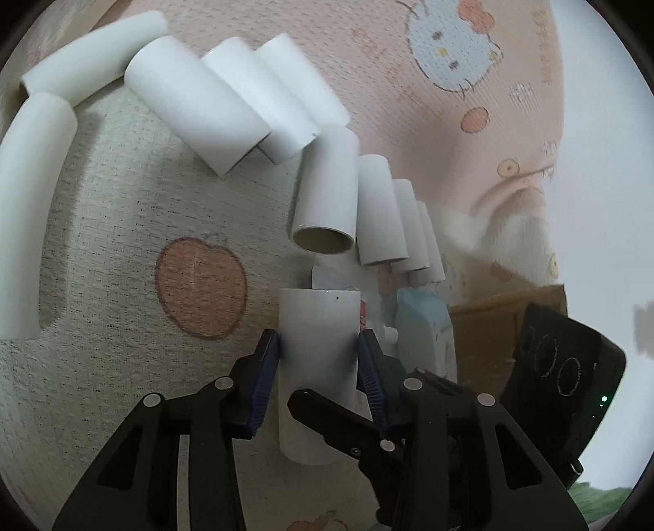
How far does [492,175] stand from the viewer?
42.7 centimetres

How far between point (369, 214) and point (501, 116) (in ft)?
1.199

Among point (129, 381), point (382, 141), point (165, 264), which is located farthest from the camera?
point (382, 141)

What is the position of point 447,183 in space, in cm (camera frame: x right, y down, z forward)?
(23.0, -15.9, 40.7)

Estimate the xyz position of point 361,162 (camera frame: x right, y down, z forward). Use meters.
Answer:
(0.033, -0.089, 0.197)

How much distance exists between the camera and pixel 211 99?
0.095 meters

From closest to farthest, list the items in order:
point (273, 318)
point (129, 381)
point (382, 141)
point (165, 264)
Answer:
point (129, 381), point (165, 264), point (273, 318), point (382, 141)

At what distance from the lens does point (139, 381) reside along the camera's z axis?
0.274ft

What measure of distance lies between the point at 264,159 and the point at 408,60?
21.2cm

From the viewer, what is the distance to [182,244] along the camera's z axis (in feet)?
0.370

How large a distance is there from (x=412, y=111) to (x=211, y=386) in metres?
0.347

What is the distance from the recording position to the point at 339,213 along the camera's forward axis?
14.9 centimetres

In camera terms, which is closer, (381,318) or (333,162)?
(333,162)

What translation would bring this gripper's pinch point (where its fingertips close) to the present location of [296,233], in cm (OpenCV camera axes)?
(-1.6, -5.8, 3.0)

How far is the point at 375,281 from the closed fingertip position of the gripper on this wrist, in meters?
0.107

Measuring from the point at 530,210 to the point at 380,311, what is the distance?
1.613 feet

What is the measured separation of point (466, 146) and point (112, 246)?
1.565 ft

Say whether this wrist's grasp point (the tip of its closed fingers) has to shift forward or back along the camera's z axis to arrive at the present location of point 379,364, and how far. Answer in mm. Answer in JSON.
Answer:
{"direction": "back", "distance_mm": 39}

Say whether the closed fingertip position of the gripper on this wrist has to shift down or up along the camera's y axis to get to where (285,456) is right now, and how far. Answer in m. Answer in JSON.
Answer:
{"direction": "down", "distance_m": 0.084}

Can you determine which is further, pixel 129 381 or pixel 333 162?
pixel 333 162

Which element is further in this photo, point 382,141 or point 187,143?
point 382,141

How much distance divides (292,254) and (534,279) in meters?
0.553

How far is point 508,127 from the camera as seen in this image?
319 millimetres

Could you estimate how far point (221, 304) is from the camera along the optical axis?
12.4 centimetres

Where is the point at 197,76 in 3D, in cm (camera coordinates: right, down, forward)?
(-6.3, -9.7, 8.8)

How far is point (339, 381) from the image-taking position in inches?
4.42

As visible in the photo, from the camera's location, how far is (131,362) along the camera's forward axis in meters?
0.083
